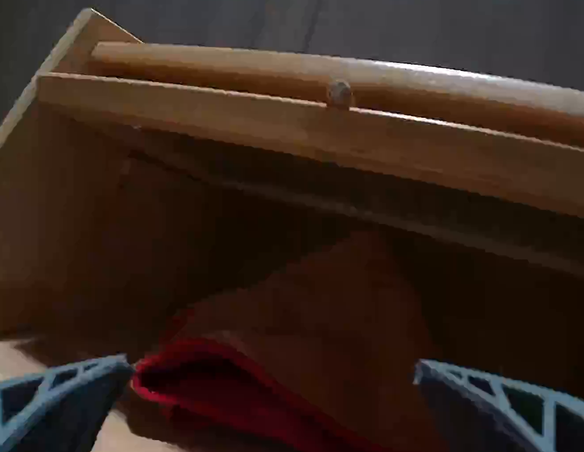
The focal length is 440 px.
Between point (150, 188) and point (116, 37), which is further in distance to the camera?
point (150, 188)

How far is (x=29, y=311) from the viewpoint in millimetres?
271

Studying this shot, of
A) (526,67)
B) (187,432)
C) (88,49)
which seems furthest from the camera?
(526,67)

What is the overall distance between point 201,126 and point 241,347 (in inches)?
4.52

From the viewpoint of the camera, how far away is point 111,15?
1.481 meters

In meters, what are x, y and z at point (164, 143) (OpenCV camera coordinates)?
(-0.095, -0.063, 0.318)

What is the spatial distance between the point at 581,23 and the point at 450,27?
303mm

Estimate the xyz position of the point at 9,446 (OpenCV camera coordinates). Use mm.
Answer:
(-46, 36, 62)

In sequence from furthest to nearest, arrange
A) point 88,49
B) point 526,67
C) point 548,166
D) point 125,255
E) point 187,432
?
1. point 526,67
2. point 125,255
3. point 88,49
4. point 187,432
5. point 548,166

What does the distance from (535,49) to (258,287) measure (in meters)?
0.976

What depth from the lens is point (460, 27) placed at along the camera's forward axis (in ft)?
3.390

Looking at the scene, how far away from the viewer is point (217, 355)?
22.3 cm

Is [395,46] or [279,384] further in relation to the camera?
[395,46]

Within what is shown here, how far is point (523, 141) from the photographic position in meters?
0.147

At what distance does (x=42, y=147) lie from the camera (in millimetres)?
256

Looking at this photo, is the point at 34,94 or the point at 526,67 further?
the point at 526,67

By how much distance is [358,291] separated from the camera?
0.299 meters

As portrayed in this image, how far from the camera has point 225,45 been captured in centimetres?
124.2

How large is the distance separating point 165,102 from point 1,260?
0.479 feet

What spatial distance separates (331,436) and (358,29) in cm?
110.1

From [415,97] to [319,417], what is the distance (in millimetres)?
170

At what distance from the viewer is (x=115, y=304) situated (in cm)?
33.8

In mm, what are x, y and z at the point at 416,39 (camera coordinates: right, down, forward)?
(313, -469, 1067)
